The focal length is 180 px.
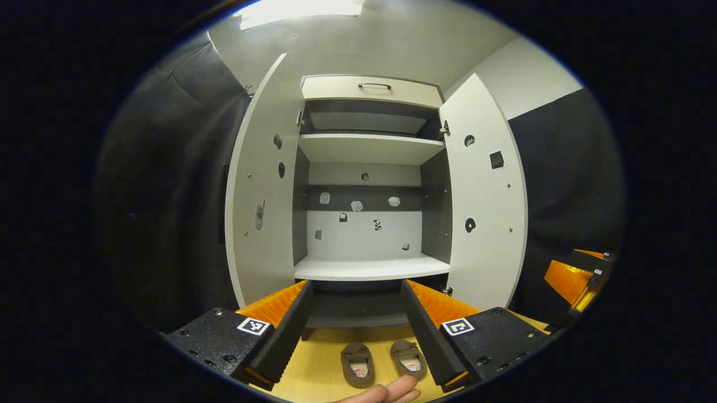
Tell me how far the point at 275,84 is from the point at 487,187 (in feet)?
1.703

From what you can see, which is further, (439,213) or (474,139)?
(439,213)

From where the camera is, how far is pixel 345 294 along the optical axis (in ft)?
2.248

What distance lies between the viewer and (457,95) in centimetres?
36.7

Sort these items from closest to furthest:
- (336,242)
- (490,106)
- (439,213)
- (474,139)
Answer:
(490,106), (474,139), (439,213), (336,242)

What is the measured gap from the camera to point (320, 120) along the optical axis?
65.9cm

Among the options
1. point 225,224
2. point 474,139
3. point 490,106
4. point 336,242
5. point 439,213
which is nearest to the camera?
point 225,224

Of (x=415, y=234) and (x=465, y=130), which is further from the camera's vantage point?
(x=415, y=234)

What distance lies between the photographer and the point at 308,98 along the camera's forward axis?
0.498 metres

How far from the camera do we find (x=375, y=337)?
1.514ft

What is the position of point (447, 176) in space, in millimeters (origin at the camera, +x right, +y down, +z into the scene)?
(285, -105, 521)

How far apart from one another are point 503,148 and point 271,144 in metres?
0.460

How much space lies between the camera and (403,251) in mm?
747

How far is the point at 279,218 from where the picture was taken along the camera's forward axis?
36.6 centimetres

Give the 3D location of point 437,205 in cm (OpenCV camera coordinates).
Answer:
(28.4, 0.0, 60.1)

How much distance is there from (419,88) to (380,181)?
480 mm

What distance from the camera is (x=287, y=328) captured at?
0.238 feet

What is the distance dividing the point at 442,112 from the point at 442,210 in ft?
1.271

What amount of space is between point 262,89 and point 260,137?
10.7 cm

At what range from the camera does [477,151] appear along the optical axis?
1.131ft

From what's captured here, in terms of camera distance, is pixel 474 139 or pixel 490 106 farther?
pixel 474 139

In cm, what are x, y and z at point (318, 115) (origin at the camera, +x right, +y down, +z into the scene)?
(-16.0, -40.3, 61.0)

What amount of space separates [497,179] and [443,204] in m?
0.268
